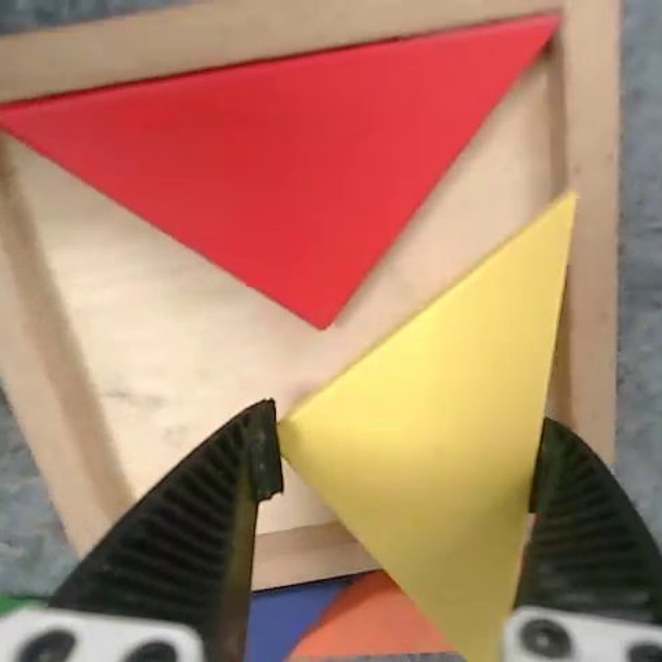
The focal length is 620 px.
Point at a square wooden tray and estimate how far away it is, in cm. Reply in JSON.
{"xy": [592, 207], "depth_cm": 13.1}
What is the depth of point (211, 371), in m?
0.138
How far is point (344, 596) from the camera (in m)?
0.164
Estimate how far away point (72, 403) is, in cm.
13.3
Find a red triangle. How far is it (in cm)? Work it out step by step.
Position in the image: (290, 166)
Endpoints: (270, 60), (314, 324)
Span in the image = √((314 − 270)² + (324 − 60)²) = 268 px
Actual span ≈ 5.1 cm
Distance from the camera = focal length × actual span / span in the image = 620 × 5.1 / 268 = 11.8 cm
